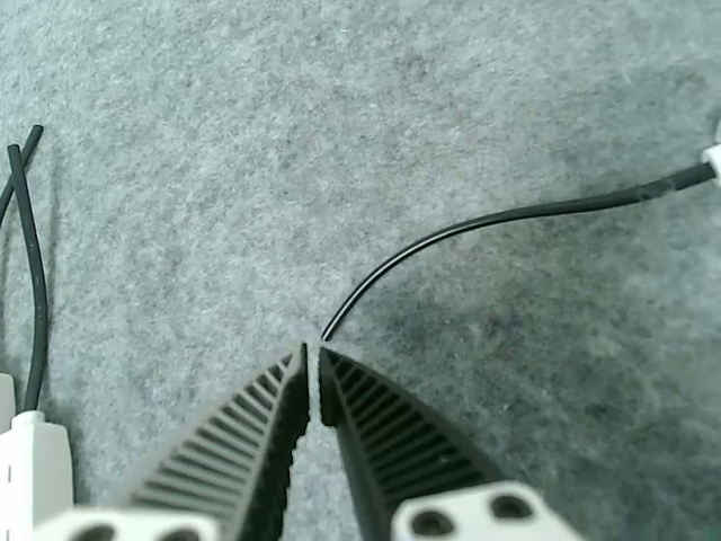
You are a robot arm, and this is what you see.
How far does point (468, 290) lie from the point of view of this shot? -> 15.5 cm
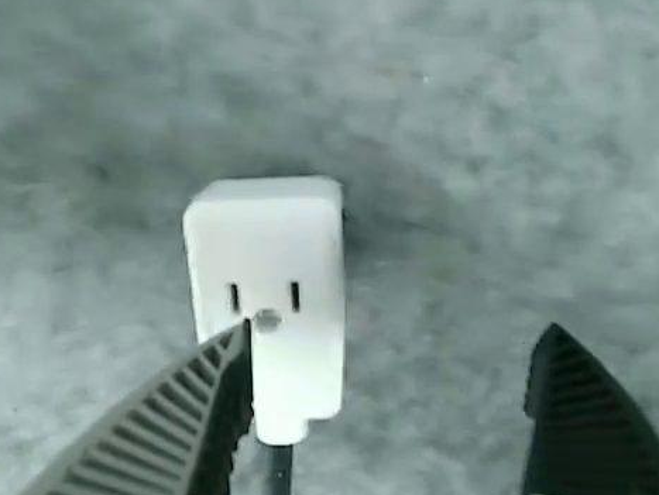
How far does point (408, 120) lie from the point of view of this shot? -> 13.1 cm
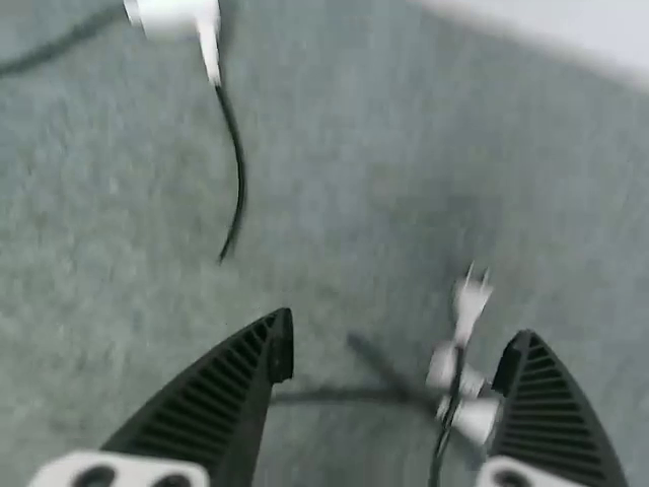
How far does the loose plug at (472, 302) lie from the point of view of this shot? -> 31.7 cm
